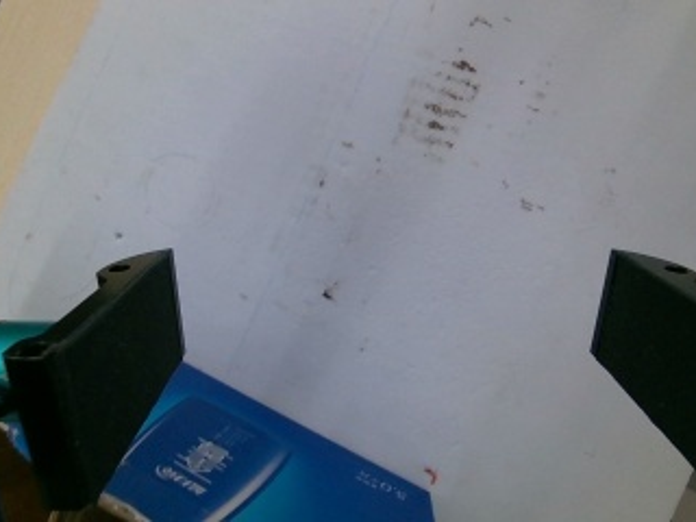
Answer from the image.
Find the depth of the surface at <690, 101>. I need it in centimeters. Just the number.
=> 30.8
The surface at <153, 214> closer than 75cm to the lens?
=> Yes.
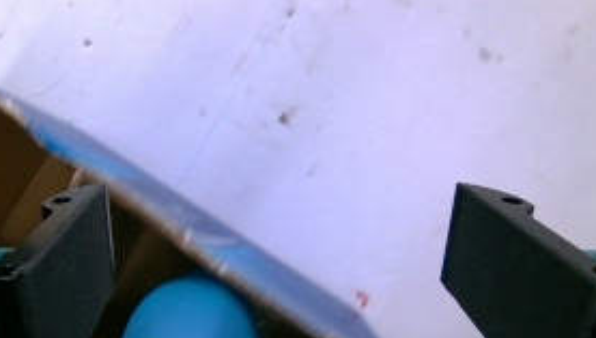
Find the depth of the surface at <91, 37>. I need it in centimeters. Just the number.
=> 33.3
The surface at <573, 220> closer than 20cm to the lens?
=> No.
